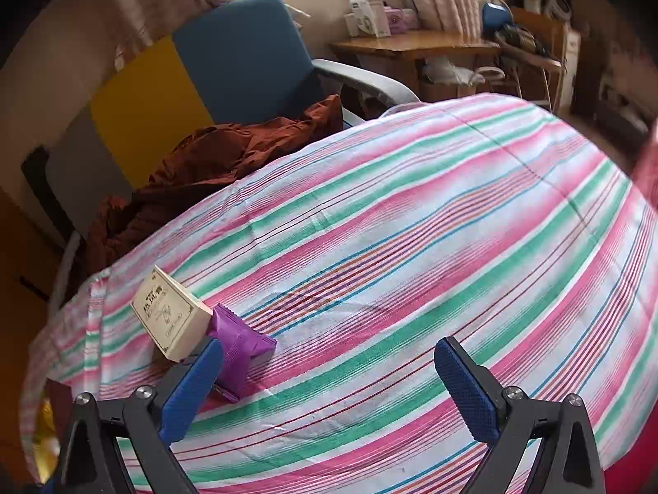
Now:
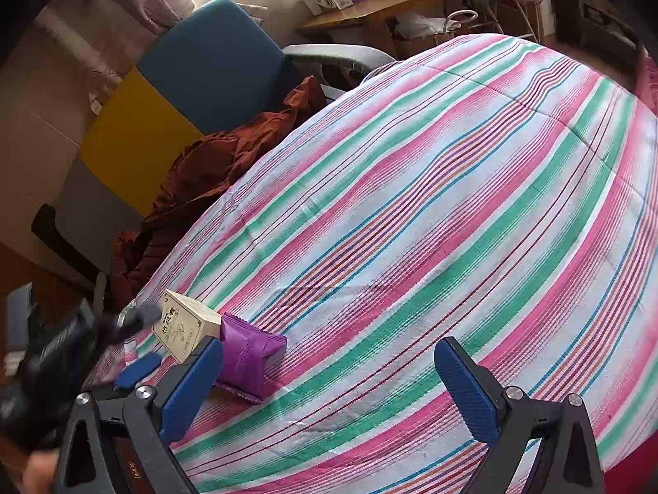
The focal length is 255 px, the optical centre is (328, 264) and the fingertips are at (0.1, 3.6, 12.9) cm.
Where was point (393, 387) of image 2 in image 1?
[380, 403]
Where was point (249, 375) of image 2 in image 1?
[232, 372]
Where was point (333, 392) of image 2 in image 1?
[319, 401]
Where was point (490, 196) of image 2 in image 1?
[489, 247]
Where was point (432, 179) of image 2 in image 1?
[441, 221]
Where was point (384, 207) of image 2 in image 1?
[393, 236]
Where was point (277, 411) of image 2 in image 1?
[255, 412]
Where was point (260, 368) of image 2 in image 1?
[245, 367]
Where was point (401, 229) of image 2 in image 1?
[406, 259]
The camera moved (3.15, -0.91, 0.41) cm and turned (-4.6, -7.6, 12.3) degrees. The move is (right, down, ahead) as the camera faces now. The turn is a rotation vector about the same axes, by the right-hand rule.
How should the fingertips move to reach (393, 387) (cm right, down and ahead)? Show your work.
Match in image 1: (380, 403)
Lens distortion: too large to triangulate
Depth ~ 14.7 cm
Right of the camera ~ 4.2 cm
Down from the camera ~ 8.0 cm
Offset = (right, down, depth) - fingertips = (4.2, 8.0, 14.7) - (0.1, 3.6, 12.9) = (4.1, 4.4, 1.8) cm
Between the fingers? no
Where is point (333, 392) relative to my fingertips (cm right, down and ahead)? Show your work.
Match in image 1: (319, 401)
Lens distortion: large, but it mostly cancels out here
With the camera's turn undone = (319, 401) rotated by (4.6, 7.6, -12.3) degrees = (379, 372)
Parallax in x = 379 - 333 = 46 px
Pixels from centre = 379 - 328 = 51 px
Depth = (focal length * move right - pixels from centre * move ahead) / parallax = (255 * 3.15 - 51 * 0.41) / 46 = (803.25 - 20.91) / 46 = 782.34 / 46 = 17.0 cm
Right of the camera ~ 0.4 cm
Down from the camera ~ 9.4 cm
Offset = (right, down, depth) - fingertips = (0.4, 9.4, 17.0) - (0.1, 3.6, 12.9) = (0.3, 5.8, 4.1) cm
Between the fingers? no
